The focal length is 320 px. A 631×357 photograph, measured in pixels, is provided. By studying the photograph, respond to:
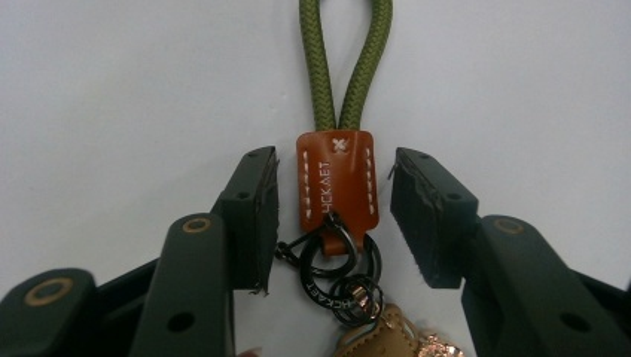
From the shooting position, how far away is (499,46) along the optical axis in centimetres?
12.5

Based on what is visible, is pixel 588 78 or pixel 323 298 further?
pixel 588 78

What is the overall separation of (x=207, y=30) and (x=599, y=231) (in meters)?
0.168

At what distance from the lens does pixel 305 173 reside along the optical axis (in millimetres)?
101

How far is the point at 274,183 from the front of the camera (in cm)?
9.5

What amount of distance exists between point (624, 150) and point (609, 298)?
106 millimetres

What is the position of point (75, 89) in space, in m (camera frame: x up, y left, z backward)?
(0.029, 0.078, -0.103)

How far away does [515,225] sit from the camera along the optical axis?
0.229 feet

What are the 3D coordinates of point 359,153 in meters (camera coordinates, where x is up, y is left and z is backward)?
(0.008, -0.014, -0.101)

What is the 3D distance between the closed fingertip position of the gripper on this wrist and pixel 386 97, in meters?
0.034

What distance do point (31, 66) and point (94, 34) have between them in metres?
0.021

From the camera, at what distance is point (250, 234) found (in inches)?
2.83

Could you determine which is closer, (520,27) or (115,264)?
(115,264)

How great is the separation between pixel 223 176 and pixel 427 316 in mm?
87

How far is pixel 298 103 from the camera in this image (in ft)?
0.372

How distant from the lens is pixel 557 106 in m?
0.128

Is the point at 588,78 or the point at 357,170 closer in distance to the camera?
the point at 357,170

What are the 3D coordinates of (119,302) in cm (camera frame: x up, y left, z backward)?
(-2.4, 3.8, -6.3)

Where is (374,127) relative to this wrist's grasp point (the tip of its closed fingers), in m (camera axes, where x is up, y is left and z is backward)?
(0.014, -0.016, -0.009)

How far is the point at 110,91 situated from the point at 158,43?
2.2 centimetres

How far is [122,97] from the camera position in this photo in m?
0.105

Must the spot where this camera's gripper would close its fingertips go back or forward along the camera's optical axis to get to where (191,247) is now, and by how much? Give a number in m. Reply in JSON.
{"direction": "back", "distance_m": 0.045}

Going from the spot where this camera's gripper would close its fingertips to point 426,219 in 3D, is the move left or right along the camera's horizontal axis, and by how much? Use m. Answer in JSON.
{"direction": "right", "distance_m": 0.022}

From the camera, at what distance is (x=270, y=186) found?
8.7 cm

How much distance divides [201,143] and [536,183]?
12.6 cm
